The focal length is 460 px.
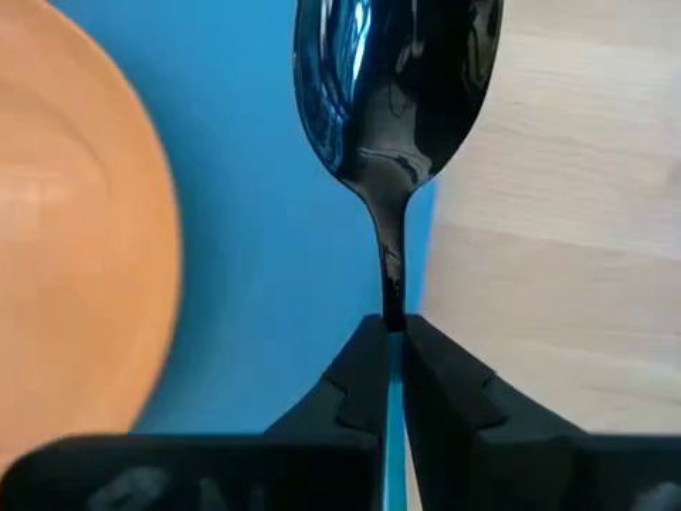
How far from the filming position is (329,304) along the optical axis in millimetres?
218

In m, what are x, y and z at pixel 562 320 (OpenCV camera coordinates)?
(0.105, 0.031, 0.213)

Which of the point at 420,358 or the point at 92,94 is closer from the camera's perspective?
the point at 420,358

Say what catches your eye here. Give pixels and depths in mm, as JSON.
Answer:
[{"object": "plate", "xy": [29, 213], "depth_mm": 223}, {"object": "tray", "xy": [270, 284], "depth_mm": 220}, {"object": "spoon", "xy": [396, 100], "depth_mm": 92}]

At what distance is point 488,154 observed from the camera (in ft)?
0.700

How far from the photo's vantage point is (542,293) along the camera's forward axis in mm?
213

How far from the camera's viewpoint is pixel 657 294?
209mm

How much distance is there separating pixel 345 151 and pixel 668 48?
7.92 inches

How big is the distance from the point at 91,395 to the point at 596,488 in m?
0.244

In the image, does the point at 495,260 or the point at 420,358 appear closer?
the point at 420,358

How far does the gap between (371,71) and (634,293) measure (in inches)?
7.34

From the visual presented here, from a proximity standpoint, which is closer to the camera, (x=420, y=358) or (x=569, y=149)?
(x=420, y=358)

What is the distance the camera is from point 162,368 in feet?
0.736

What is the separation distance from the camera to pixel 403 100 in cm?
9.2

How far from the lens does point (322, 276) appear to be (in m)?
0.218

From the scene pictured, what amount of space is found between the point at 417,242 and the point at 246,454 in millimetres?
189

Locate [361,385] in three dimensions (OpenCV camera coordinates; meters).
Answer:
(0.003, 0.019, 0.068)

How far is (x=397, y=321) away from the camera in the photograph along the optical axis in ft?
0.321
